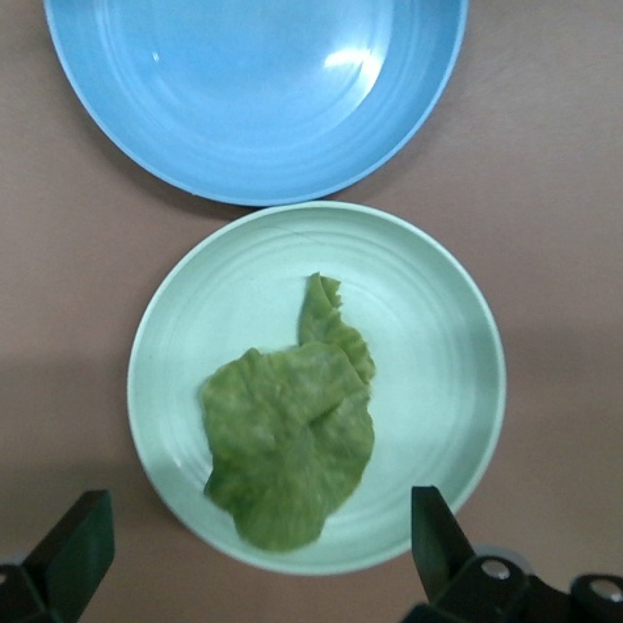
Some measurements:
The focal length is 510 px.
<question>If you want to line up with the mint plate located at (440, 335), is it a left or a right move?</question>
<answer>Right.</answer>
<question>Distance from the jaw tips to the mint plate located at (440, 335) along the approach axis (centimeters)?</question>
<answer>About 11.8 cm.</answer>
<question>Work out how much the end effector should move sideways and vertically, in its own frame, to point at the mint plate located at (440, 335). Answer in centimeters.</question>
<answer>Right: 9.0 cm, up: 3.3 cm.</answer>
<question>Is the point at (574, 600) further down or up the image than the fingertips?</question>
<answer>Down.</answer>
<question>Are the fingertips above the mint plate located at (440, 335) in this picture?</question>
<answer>No.</answer>
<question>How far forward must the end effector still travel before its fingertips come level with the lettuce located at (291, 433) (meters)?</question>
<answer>About 0.102 m.</answer>
